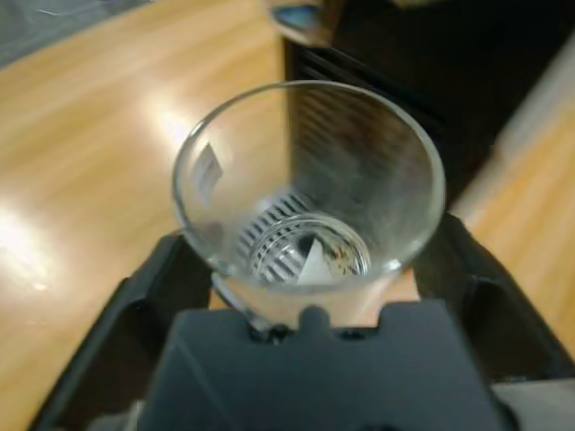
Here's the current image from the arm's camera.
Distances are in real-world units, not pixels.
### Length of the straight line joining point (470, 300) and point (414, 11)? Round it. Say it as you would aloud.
seven centimetres

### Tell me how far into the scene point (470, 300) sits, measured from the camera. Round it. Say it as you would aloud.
seven centimetres

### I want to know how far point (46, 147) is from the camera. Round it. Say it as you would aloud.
twenty-five centimetres

